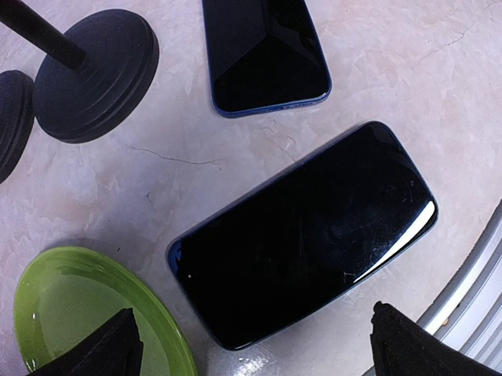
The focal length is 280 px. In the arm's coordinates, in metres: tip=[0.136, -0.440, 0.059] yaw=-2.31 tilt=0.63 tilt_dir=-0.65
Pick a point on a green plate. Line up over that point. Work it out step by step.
Green plate: pixel (74, 287)
Spot straight below the gripper: (260, 298)
Gap right in the image: about -0.121 m
Gap up in the image: about -0.004 m
Image right, in the arm's axes = (cos(yaw), sin(yaw)) = (cos(-2.31), sin(-2.31)) = (-0.674, -0.739)
Image up, in the arm's axes = (-sin(yaw), cos(yaw)) = (0.739, -0.674)
Move = gap right * image right + gap up * image up = -0.121 * (-0.674, -0.739) + (-0.004) * (0.739, -0.674) = (0.079, 0.092) m
Target = tip + move = (0.136, -0.440) + (0.079, 0.092) = (0.215, -0.348) m
Distance to move = sqrt(0.079^2 + 0.092^2) = 0.121 m
Lined up before the move (within 0.02 m)? 0.121 >= 0.02, so no
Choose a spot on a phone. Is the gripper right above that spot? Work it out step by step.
Phone: pixel (271, 258)
Spot straight below the gripper: (260, 298)
Gap right in the image: about 0.006 m
Gap up in the image: about 0.022 m
Image right, in the arm's axes = (cos(yaw), sin(yaw)) = (cos(-2.31), sin(-2.31)) = (-0.674, -0.739)
Image up, in the arm's axes = (-sin(yaw), cos(yaw)) = (0.739, -0.674)
Move = gap right * image right + gap up * image up = 0.006 * (-0.674, -0.739) + 0.022 * (0.739, -0.674) = (0.012, -0.019) m
Target = tip + move = (0.136, -0.440) + (0.012, -0.019) = (0.148, -0.459) m
Distance to move = sqrt(0.012^2 + (-0.019)^2) = 0.022 m
Lined up (within 0.02 m)? 0.022 >= 0.02, so no
